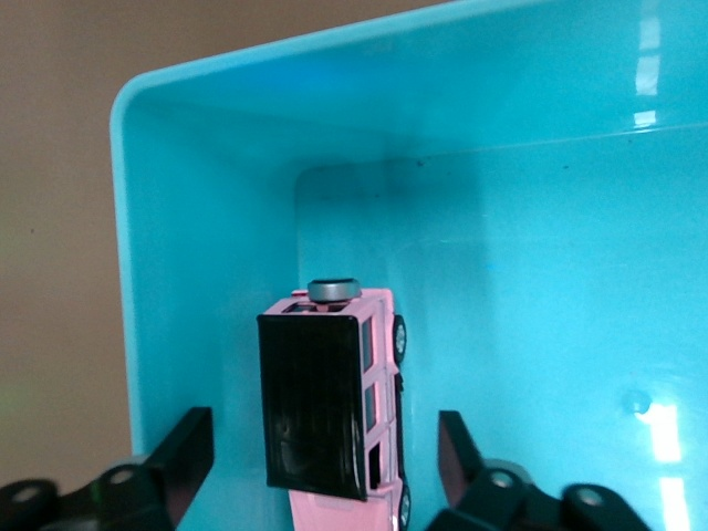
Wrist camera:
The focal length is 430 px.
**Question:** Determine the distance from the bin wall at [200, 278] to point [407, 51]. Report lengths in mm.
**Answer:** 105 millimetres

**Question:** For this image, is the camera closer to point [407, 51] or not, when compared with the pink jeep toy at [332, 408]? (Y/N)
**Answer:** Y

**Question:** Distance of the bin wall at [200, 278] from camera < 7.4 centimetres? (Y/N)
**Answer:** N

